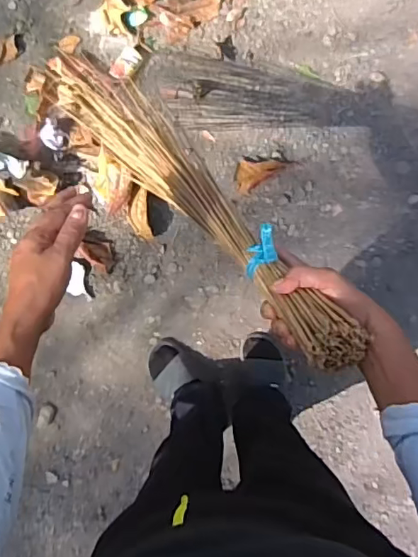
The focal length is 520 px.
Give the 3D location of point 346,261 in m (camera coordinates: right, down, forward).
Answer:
(0.332, -0.045, 1.294)

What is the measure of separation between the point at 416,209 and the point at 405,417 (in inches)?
35.86

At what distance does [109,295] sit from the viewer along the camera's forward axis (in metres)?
1.291

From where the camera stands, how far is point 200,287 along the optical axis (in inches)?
50.76

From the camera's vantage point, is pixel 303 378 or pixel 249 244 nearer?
pixel 249 244

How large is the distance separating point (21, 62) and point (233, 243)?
3.142ft

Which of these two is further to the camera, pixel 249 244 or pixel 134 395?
pixel 134 395

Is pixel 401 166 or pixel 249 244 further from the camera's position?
pixel 401 166

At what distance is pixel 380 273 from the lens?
1297 millimetres

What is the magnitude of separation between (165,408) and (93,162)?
0.627 m

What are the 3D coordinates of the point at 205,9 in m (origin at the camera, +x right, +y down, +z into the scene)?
(-0.010, -0.664, 1.238)

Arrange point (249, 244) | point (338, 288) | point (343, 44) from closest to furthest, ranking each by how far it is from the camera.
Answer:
point (338, 288) → point (249, 244) → point (343, 44)

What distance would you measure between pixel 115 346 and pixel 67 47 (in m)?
0.760

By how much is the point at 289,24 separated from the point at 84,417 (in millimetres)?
1090

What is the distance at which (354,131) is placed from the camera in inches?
50.23

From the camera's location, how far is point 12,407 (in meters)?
0.433

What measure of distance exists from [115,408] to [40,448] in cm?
20.8

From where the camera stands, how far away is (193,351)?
1.296 metres

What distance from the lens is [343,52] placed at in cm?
126.0

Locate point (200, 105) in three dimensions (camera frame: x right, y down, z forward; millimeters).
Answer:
(-23, -430, 1266)

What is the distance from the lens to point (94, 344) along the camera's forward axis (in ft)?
4.251

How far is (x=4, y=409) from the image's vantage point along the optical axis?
0.427 m

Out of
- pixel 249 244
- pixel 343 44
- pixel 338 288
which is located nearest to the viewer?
pixel 338 288
